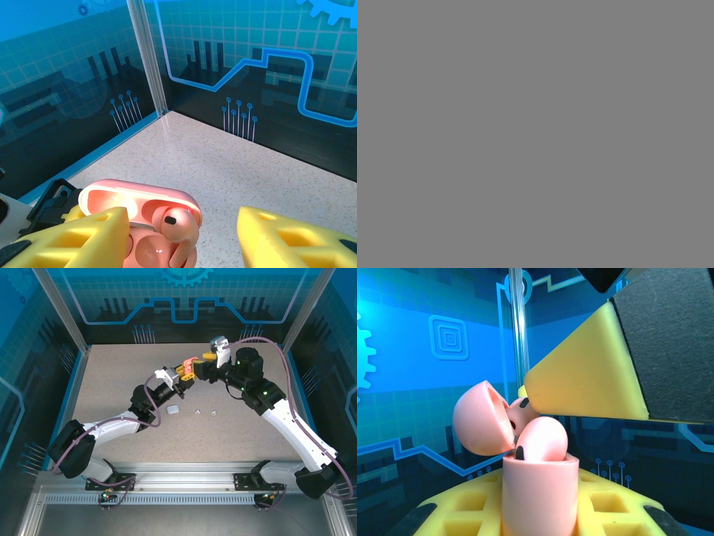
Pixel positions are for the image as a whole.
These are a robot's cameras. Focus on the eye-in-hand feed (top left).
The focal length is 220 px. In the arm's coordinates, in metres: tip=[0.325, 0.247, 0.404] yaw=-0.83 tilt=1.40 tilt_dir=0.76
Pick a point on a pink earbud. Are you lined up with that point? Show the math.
Pink earbud: pixel (177, 222)
Spot straight below the gripper: (185, 229)
Gap right in the image ≈ -0.004 m
Gap up in the image ≈ 0.002 m
Image right, in the arm's axes = (cos(yaw), sin(yaw)) = (cos(-0.83), sin(-0.83)) = (0.675, -0.738)
Image up, in the arm's axes = (-sin(yaw), cos(yaw)) = (0.738, 0.675)
Move = gap right · image right + gap up · image up = -0.004 · (0.675, -0.738) + 0.002 · (0.738, 0.675) = (-0.001, 0.004) m
Target = tip + move = (0.325, 0.247) + (-0.001, 0.004) = (0.324, 0.251) m
Length of the move = √((-0.001)² + 0.004²) = 0.004 m
Lined up (within 0.02 m)? 0.004 < 0.02, so yes
